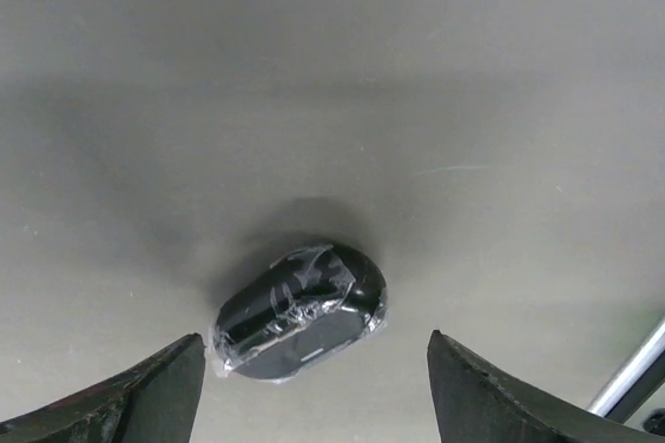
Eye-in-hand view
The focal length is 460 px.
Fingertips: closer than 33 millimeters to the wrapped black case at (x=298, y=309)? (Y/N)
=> Y
